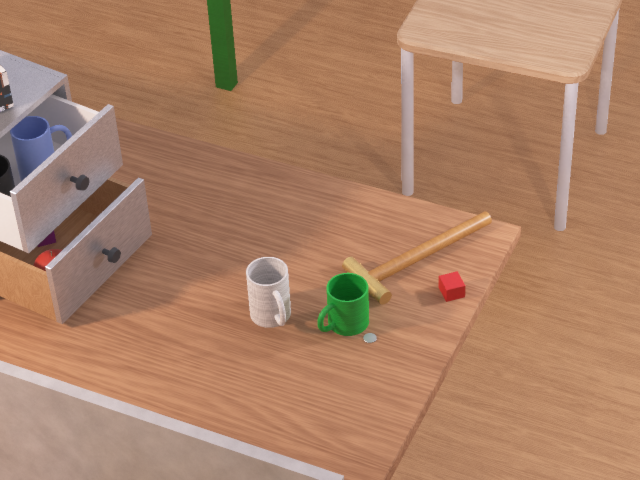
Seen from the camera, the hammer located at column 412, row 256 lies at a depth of 9.3 feet.
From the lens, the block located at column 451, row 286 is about 9.1 feet away.
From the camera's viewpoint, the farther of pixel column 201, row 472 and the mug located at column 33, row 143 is the mug located at column 33, row 143.
